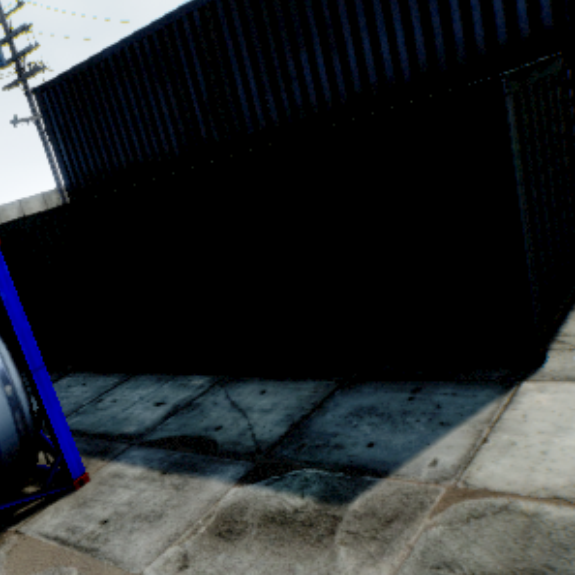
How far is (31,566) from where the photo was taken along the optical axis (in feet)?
17.5

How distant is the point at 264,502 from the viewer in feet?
18.6

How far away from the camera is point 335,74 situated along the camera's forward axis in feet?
39.0

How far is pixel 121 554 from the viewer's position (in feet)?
17.3

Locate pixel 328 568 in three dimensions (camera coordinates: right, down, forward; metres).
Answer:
(0.29, 2.14, 4.62)

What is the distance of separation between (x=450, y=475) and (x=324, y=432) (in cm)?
159

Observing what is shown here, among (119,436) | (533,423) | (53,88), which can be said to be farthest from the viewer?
(53,88)

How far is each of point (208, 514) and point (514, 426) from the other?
9.70 feet

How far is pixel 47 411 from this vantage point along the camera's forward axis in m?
6.43

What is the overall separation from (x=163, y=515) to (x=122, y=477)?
118cm

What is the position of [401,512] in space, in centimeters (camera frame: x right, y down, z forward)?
(90, 186, 514)

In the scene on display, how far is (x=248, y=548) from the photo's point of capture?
16.5ft

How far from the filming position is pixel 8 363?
6129mm

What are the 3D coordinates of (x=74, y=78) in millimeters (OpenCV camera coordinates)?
(-5316, -5081, 15165)

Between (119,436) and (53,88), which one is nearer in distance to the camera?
(119,436)

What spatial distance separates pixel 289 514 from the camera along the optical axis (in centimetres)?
541

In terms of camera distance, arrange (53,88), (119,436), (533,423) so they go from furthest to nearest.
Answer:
(53,88) > (119,436) > (533,423)

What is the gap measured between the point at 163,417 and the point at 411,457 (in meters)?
3.61

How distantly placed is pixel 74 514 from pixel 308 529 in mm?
2667

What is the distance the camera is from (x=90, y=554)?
5354 mm

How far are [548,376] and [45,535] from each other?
18.0 feet
